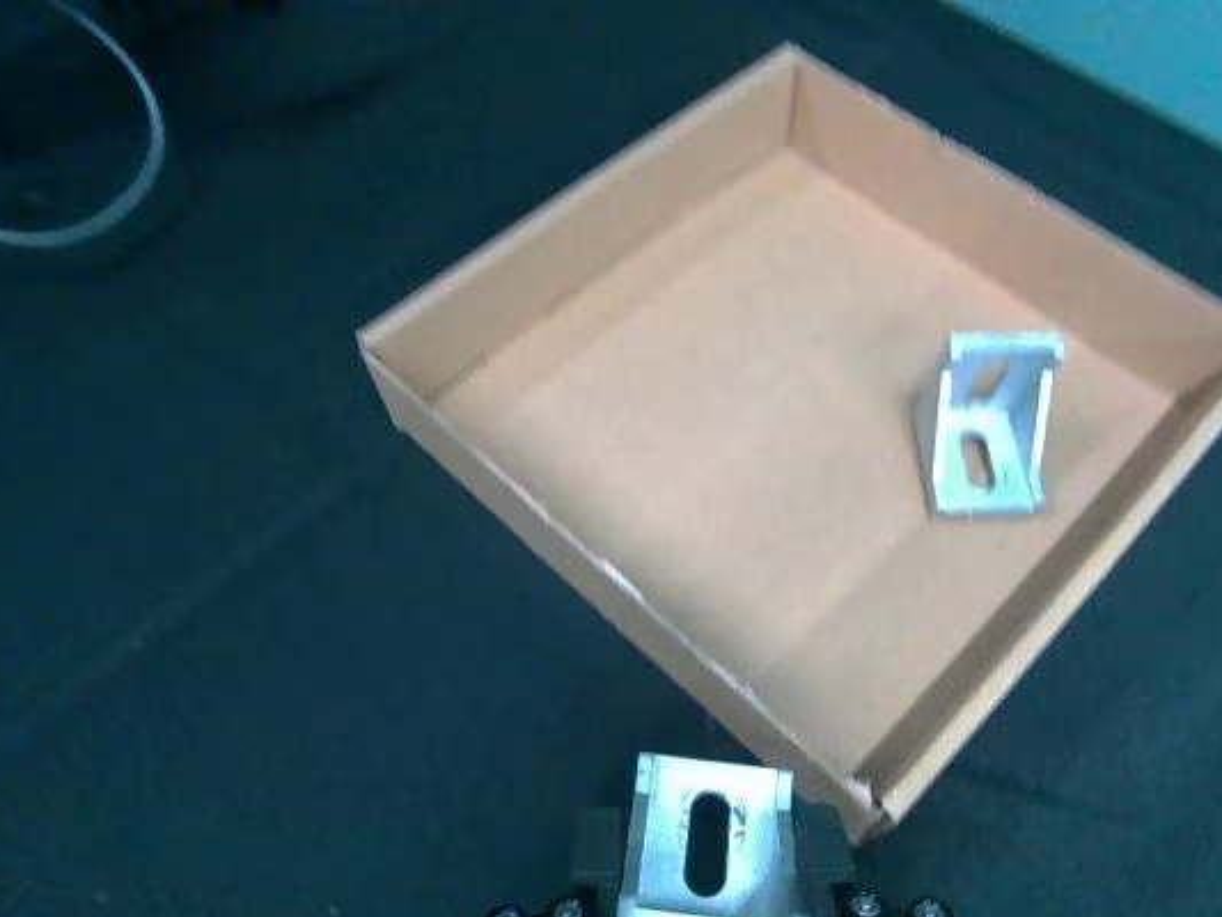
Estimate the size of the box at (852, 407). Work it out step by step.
Real size ≈ 20.3 cm
Edge pixels: (580, 181), (1084, 600)
Apparent size = √((1084 - 580)² + (600 - 181)²) = 655 px
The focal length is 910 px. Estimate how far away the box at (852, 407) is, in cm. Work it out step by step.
Distance = focal length · real size / apparent size = 910 · 20.3 / 655 = 28.2 cm
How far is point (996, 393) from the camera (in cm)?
28.8
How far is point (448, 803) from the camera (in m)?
0.247
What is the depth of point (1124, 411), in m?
0.310
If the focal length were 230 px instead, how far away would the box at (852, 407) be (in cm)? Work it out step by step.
Distance = focal length · real size / apparent size = 230 · 20.3 / 655 = 7.1 cm
